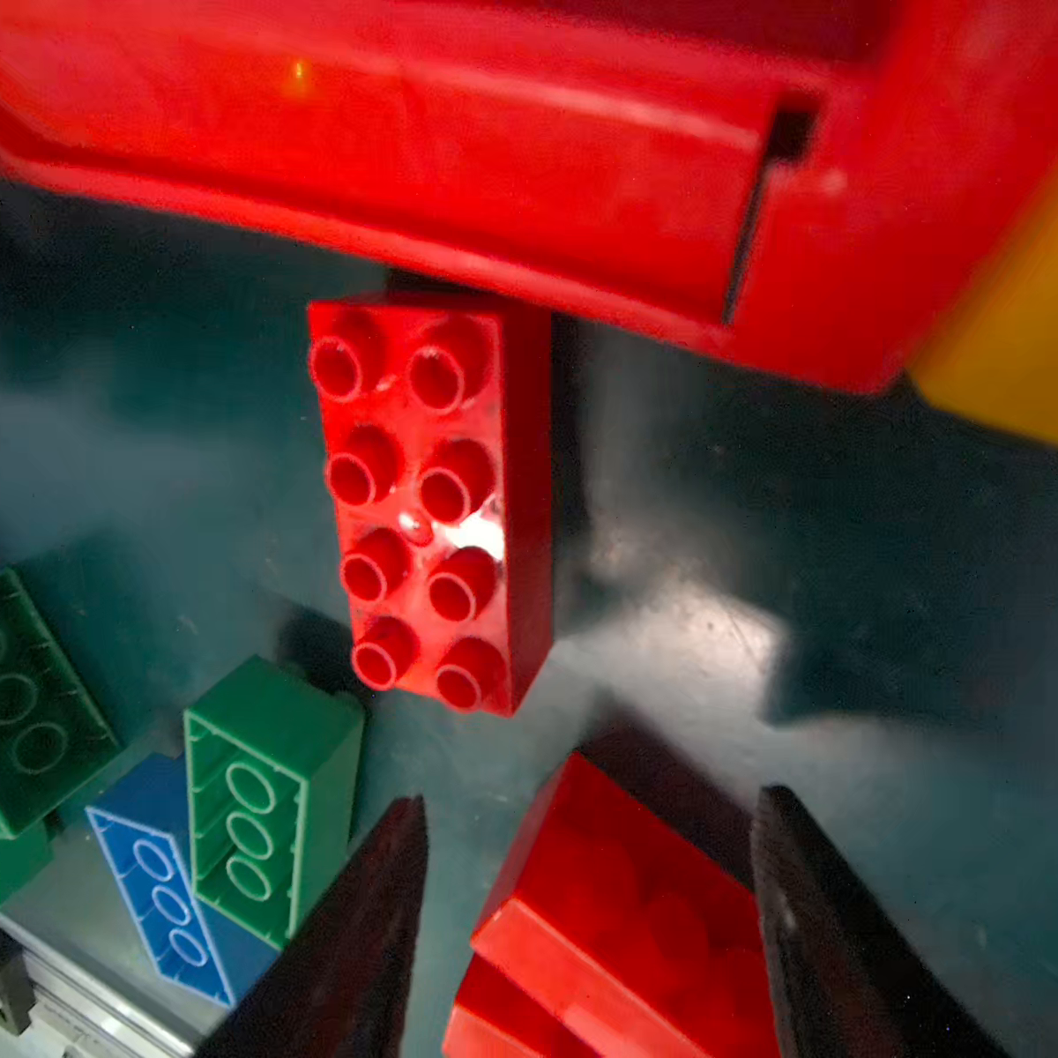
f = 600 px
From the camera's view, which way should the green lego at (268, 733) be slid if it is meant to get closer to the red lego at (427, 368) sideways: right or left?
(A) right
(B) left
A
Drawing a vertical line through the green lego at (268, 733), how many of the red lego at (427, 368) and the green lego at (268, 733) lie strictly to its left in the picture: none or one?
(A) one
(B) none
B
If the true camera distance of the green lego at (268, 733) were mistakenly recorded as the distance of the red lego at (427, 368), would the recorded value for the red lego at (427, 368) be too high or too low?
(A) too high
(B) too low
A
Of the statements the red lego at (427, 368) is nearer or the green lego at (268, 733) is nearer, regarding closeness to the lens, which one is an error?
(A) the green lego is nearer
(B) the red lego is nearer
A
